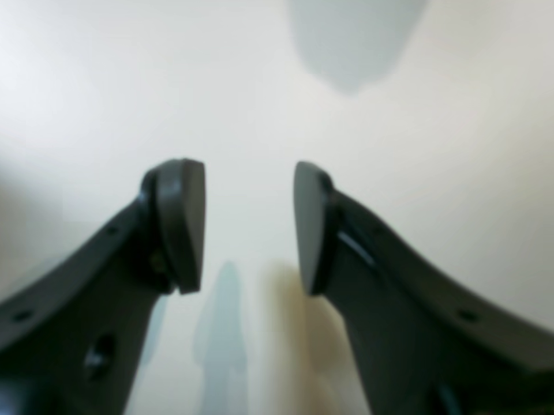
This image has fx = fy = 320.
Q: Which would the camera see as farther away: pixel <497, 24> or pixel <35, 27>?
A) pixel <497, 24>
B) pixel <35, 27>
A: A) pixel <497, 24>
